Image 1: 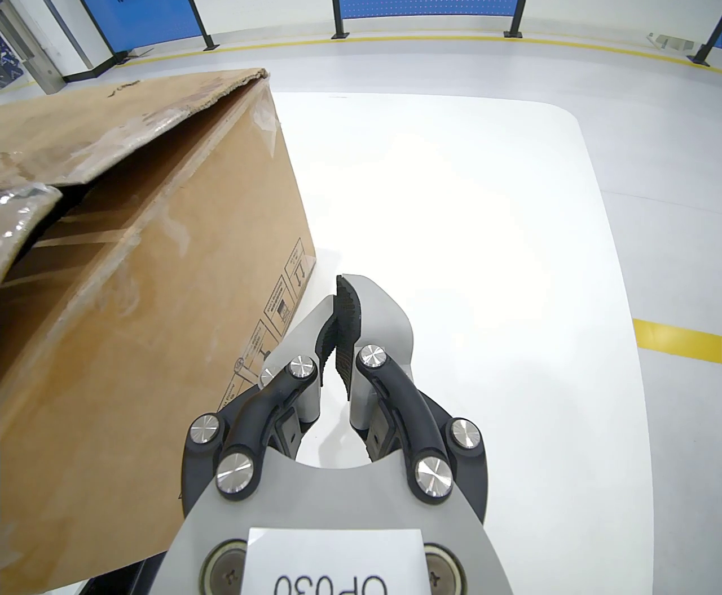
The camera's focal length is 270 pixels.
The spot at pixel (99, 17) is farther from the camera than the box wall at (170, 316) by 2437 mm.
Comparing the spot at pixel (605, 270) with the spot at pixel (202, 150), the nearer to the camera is the spot at pixel (202, 150).
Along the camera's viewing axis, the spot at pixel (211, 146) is 117 mm out.
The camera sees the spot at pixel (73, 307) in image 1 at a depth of 78 mm.
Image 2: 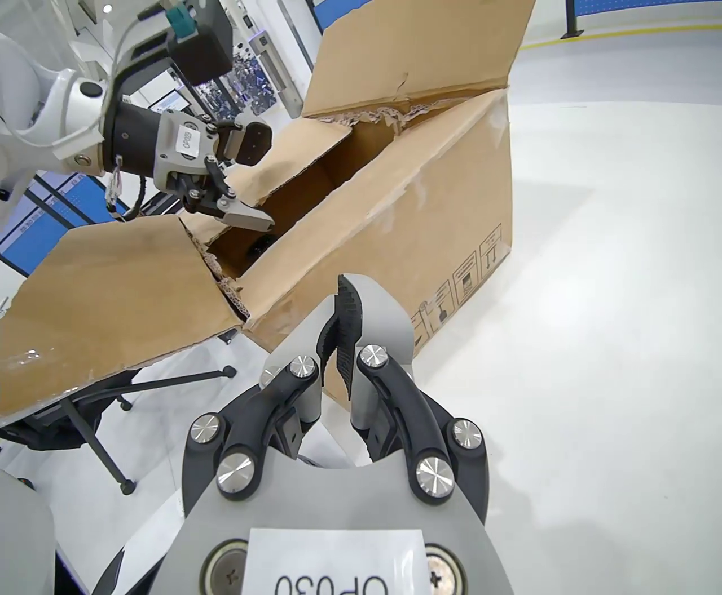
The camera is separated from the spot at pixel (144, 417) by 1354 mm.
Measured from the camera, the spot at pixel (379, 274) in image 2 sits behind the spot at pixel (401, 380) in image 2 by 107 mm.
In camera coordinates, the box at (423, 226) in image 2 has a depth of 189 mm.
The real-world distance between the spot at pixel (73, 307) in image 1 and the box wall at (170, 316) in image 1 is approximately 37 mm.
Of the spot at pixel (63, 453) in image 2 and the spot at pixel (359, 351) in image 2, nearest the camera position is the spot at pixel (359, 351) in image 2.
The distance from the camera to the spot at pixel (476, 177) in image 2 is 197 mm.
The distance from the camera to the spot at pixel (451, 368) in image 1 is 202 mm.
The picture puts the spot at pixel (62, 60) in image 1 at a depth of 2729 mm.
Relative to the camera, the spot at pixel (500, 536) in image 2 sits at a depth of 155 mm.
